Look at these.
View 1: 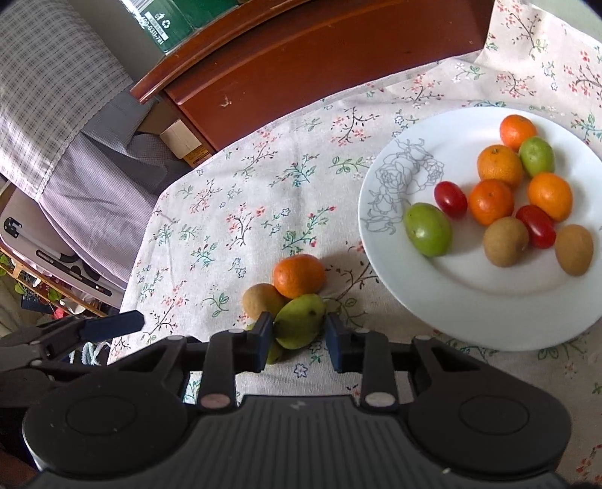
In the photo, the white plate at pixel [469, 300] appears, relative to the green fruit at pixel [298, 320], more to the right.
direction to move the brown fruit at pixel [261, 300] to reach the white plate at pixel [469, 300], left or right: right
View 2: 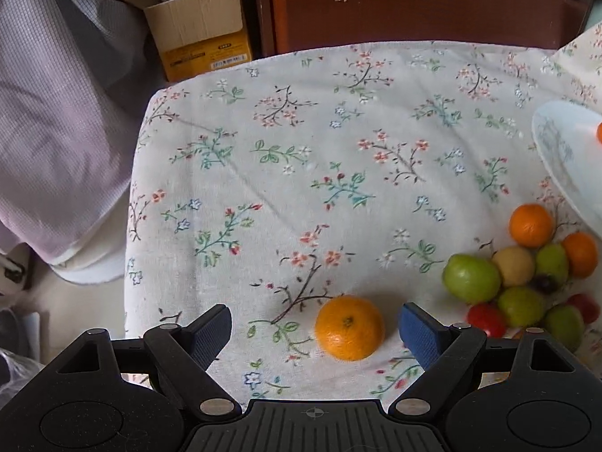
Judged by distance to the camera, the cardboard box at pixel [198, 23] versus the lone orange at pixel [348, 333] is farther.
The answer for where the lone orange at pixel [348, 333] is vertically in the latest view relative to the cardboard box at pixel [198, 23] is down.
